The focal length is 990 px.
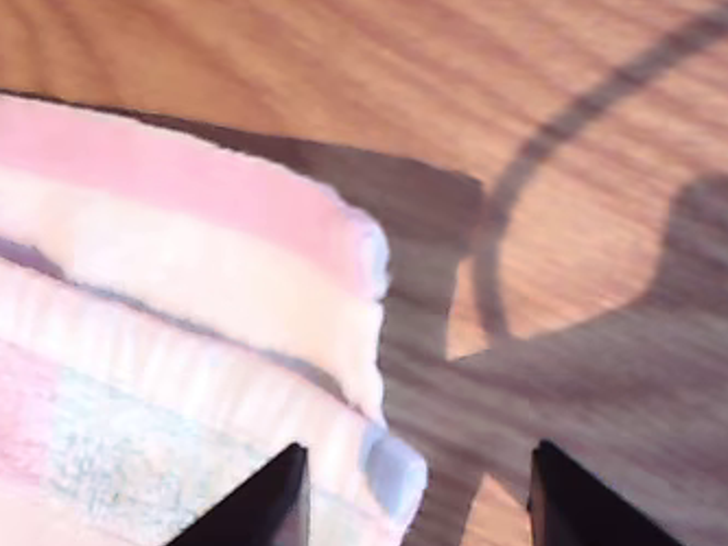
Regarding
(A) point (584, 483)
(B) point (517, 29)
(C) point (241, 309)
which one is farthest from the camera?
(C) point (241, 309)

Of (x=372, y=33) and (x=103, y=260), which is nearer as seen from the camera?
(x=372, y=33)

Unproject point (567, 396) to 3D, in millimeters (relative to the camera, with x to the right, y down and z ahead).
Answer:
(29, 18, 140)

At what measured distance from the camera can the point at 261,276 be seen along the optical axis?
0.525ft

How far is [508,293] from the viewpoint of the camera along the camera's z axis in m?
0.143

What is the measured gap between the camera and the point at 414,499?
5.87 inches

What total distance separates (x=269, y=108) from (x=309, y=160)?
0.011m

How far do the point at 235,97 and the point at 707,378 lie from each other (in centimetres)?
8.7

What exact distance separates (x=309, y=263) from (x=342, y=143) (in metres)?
0.019

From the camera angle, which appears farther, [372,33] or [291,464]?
[372,33]

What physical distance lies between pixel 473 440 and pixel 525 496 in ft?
0.037

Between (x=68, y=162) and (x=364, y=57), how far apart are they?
0.061m

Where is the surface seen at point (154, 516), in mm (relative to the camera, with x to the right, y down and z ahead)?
(-36, 42, 172)

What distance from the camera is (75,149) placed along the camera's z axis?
17.9 cm

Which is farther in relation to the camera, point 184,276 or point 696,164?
point 184,276

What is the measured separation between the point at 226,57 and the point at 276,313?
4.3 cm

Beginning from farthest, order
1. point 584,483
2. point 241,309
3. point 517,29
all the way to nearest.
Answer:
1. point 241,309
2. point 517,29
3. point 584,483

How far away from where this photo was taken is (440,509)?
15.3cm

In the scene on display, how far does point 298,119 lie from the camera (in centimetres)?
15.8

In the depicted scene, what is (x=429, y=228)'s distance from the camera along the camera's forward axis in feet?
0.486

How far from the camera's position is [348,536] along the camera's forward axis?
0.504 feet

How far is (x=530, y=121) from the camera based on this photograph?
0.453ft

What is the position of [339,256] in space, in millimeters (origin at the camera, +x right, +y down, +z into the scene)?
(-4, -3, 152)
